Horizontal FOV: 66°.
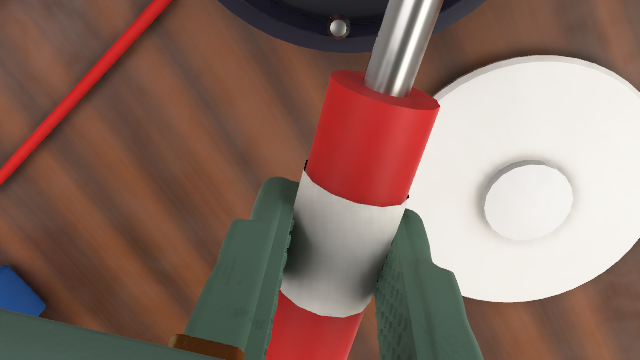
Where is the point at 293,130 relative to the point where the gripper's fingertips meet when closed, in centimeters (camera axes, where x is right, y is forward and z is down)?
(-2.3, 18.5, -4.7)

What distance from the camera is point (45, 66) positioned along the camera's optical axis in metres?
0.33

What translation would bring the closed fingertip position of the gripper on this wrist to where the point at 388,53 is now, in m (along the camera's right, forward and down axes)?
(0.010, -0.040, -0.041)

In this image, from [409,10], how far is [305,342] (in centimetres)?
9.1

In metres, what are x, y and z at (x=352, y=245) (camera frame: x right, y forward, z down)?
(0.008, 0.123, 0.016)

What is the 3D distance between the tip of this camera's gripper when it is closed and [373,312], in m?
0.27

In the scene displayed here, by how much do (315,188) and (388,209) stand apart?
0.02 meters

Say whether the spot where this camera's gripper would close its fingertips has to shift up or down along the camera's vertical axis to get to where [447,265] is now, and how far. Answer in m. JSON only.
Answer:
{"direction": "down", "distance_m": 0.049}

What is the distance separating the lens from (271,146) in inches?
13.53

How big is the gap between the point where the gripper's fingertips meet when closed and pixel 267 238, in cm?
4.3

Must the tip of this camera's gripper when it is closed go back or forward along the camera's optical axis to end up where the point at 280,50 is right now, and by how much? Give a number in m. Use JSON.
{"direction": "forward", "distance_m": 0.163}

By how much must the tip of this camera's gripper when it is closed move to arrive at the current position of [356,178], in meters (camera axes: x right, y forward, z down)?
(0.003, -0.036, -0.013)

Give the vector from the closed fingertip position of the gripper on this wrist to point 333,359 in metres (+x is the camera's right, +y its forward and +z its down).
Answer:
(-0.001, -0.010, 0.039)

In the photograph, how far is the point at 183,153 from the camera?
0.35m

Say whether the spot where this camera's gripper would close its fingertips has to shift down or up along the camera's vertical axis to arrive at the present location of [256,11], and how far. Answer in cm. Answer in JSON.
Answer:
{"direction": "up", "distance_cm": 9.7}

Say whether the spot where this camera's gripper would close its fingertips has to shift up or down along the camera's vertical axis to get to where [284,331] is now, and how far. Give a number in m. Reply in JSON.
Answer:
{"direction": "down", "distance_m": 0.030}

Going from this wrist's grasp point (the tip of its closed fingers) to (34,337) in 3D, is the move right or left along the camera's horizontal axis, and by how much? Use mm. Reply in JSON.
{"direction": "left", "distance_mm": 39}

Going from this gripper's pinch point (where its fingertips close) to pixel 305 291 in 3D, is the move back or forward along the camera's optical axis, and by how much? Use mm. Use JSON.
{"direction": "back", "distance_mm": 22}

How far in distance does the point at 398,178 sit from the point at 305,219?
0.03 meters

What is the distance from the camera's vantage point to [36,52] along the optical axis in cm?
32.5
